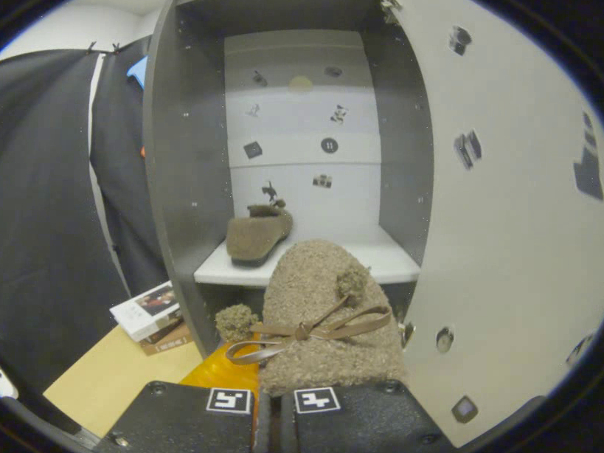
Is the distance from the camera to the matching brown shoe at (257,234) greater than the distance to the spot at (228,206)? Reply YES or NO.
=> NO.
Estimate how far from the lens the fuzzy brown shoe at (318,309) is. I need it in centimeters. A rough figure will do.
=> Roughly 13 cm.
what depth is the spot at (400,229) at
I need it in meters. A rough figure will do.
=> It's 0.41 m away.
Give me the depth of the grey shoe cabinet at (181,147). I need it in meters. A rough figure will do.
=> 0.30 m, roughly.
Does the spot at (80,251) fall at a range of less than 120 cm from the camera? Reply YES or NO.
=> YES.
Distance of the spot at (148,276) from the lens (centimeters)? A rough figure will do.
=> Its depth is about 83 cm.
